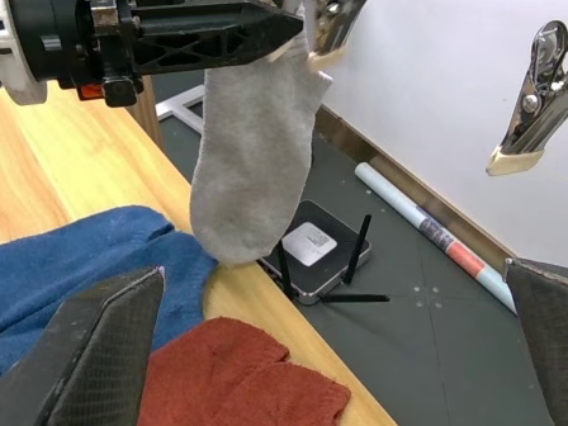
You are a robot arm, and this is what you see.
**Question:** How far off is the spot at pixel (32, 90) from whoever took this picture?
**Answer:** 20.0cm

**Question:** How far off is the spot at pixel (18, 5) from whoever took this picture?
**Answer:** 17.9cm

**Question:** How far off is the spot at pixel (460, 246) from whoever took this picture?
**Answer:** 121.1cm

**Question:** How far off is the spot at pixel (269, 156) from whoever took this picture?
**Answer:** 32.0cm

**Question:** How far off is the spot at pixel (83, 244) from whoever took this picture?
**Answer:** 40.2cm

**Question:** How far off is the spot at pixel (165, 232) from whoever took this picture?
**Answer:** 41.6cm

